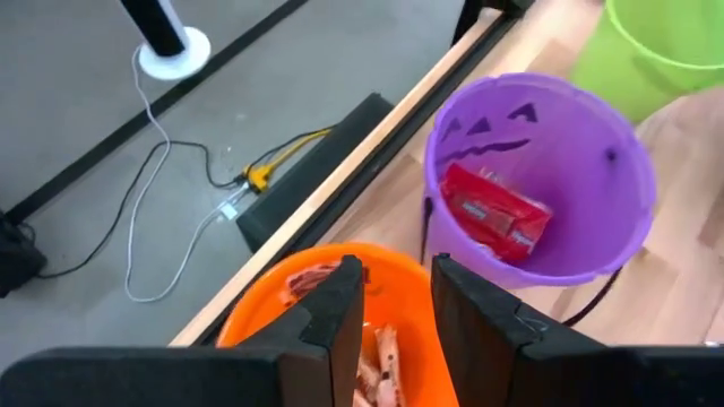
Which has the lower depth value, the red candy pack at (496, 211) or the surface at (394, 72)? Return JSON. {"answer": "red candy pack at (496, 211)"}
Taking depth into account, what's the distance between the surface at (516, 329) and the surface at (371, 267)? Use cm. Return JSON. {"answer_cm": 20.5}
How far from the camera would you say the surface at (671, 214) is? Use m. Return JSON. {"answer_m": 0.407}
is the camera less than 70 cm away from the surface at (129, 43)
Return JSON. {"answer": false}
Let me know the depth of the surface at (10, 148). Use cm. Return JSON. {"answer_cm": 142.1}
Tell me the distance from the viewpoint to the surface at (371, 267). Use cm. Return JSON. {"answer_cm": 26.7}
